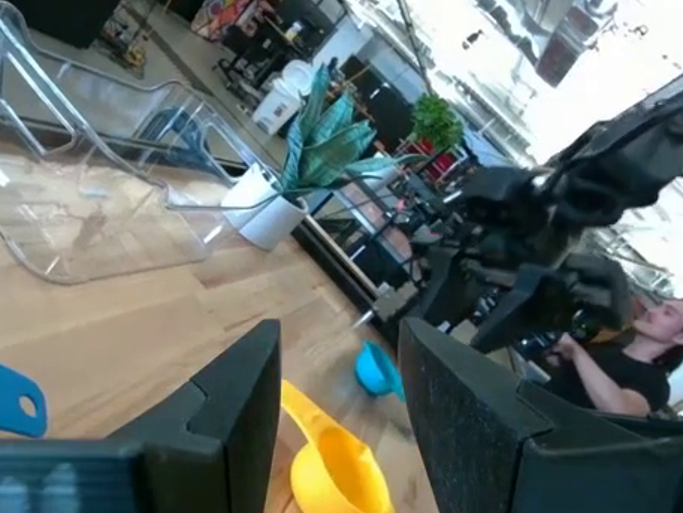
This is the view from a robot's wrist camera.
**Question:** depth check: the person near (635, 361) vs point (634, 11), which is farther
Reply in plain English.
**Answer:** Point (634, 11) is the more distant one.

**Question:** what depth is point (374, 69) at
No need to be exact. Reply in plain English.
**Answer:** I'd say 4.1 m.

**Question:** Let me know whether point (241, 41) is farther from the camera than 8 m.
**Answer:** no

**Question:** Give me the depth of point (39, 355). No need to be exact. Reply in plain English.
**Answer:** Close to 0.3 m.

**Question:** Is point (62, 459) nearer the camera than point (428, 413) is?
**Answer:** yes

**Question:** How far back from the lens is point (153, 66)? No need to be exact. Reply in plain English.
**Answer:** Somewhere near 3.6 m.

**Question:** How far off is the person near (635, 361) from point (241, 41)? No need to be exact. Reply in plain English.
**Answer:** That's roughly 3.9 m.

